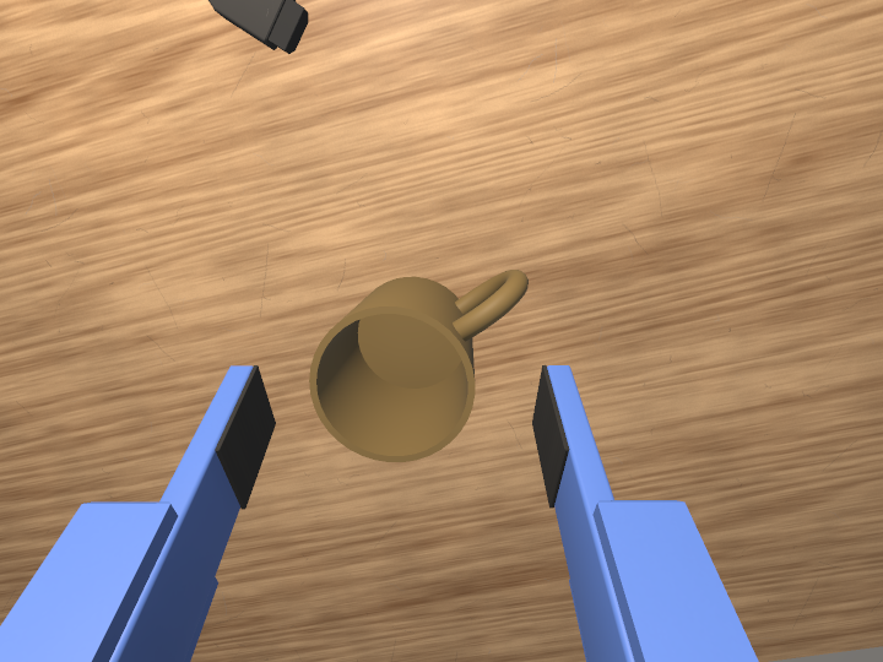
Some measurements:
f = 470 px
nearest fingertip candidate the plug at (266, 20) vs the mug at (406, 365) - The mug
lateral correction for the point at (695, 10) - Right
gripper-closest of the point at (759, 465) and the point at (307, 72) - The point at (307, 72)
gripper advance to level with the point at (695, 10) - 17.5 cm
